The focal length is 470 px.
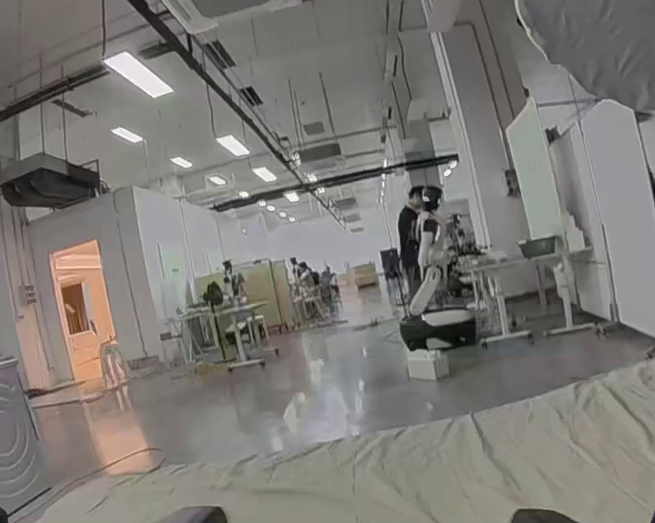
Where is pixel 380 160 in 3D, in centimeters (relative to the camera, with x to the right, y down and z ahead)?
(87.5, -172.2, 790.4)

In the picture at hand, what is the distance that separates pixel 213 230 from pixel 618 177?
643.6 cm

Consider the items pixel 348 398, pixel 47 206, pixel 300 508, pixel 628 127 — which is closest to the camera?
pixel 300 508

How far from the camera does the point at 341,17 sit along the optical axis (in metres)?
7.022

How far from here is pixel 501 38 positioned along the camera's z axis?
5931 millimetres

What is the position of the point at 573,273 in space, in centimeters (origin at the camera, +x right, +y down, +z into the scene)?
(245.3, 8.6, 432.7)

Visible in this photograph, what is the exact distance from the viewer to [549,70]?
6112 mm

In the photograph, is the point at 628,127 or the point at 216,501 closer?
the point at 216,501

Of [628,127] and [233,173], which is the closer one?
[628,127]

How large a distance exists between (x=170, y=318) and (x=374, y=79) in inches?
209.02

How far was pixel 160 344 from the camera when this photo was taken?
680.3 cm

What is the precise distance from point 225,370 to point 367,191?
12.264ft

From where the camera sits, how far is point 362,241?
755.1cm

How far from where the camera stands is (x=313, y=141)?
26.940 ft

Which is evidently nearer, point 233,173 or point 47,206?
point 47,206

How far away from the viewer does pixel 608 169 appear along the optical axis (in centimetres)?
308.5

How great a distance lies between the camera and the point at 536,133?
4114 millimetres

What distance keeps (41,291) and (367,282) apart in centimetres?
535.7

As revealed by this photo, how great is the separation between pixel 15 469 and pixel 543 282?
5.422 m

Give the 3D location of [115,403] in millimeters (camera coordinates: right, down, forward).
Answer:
(-2522, 1606, 5067)

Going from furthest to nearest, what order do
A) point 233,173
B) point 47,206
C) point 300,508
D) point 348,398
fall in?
point 233,173 > point 47,206 > point 348,398 > point 300,508

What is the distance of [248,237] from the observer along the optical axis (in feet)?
25.173

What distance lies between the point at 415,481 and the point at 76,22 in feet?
22.680
